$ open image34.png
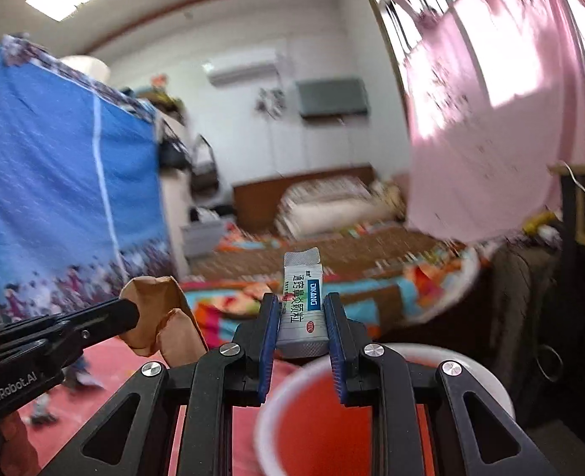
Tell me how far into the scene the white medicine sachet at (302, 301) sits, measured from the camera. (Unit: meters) 0.12 m.
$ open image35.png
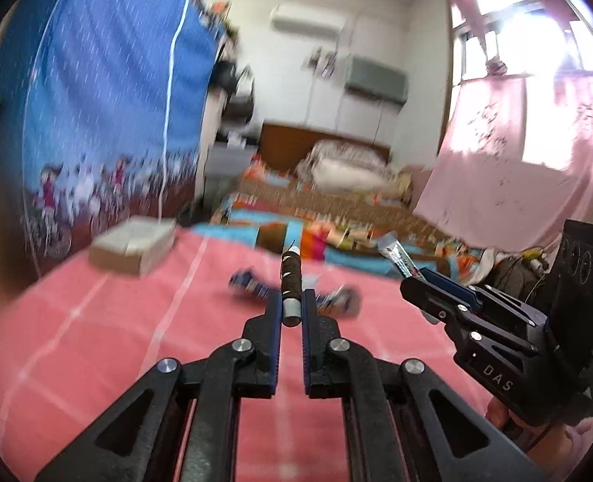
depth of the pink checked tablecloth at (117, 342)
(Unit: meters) 0.15 m.
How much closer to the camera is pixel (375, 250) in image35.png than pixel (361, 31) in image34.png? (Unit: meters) 1.18 m.
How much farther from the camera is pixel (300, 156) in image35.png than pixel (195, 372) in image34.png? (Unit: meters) 2.29 m.
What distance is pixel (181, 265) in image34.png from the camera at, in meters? 2.07 m.
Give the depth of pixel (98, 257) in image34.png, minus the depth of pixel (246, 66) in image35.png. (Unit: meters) -1.08 m.
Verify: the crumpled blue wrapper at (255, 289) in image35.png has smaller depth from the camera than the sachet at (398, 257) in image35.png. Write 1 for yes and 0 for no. 0
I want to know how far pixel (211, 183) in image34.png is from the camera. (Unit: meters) 2.52 m.
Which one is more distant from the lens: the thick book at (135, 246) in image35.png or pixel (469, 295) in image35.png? The thick book at (135, 246) in image35.png.
